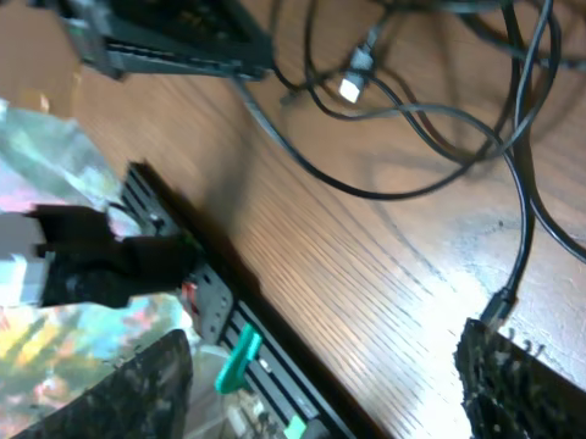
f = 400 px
1. How far is the spot at pixel (443, 185) from me, looking through this camera?
10.3 in
2. Please tell me the depth of the spot at pixel (254, 264) as seen from the camera.
15.8 in
3. If you measured from the camera, would the spot at pixel (584, 71) or the spot at pixel (285, 50) be closer?
the spot at pixel (584, 71)
4. Quick sanity check: the spot at pixel (276, 340) more than 10 in out from the camera? Return a boolean.
true
5. Camera-to-spot at pixel (537, 32) range?
8.5 in
